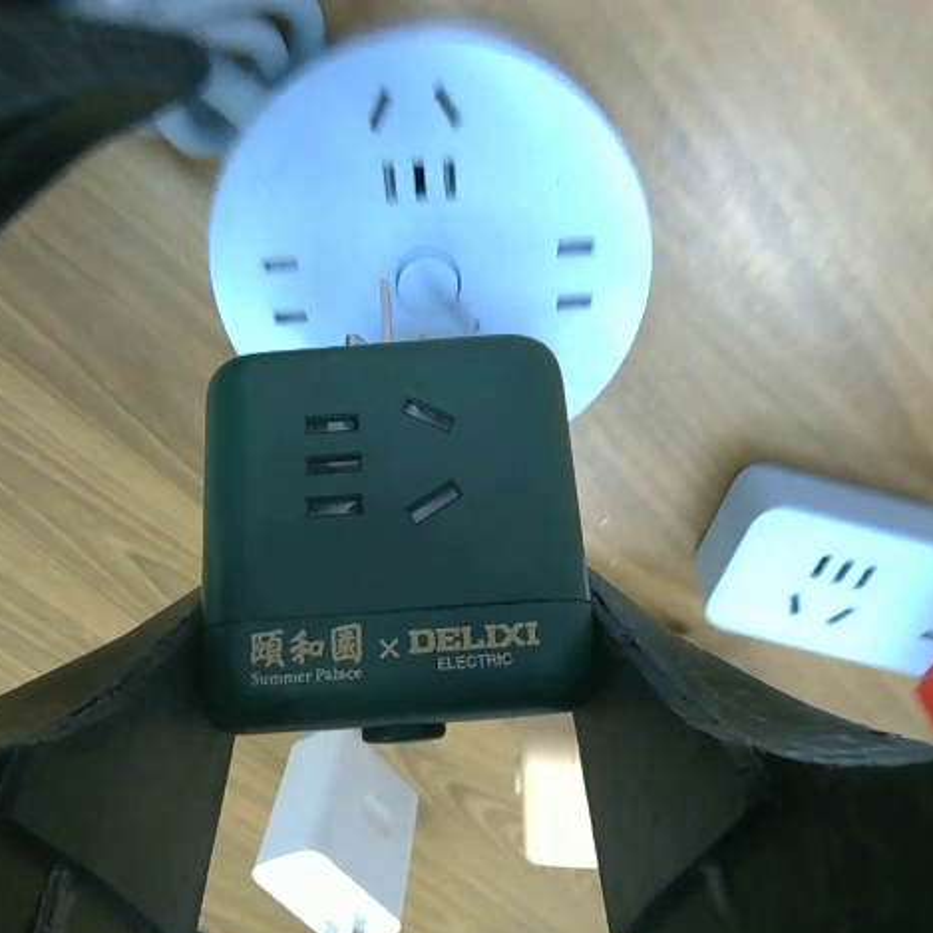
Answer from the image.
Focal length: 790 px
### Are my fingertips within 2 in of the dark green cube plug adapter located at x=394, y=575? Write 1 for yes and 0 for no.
1

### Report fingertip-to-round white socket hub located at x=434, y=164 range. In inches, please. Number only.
3.4

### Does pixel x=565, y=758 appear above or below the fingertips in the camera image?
below

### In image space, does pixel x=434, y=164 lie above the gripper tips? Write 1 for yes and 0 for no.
1

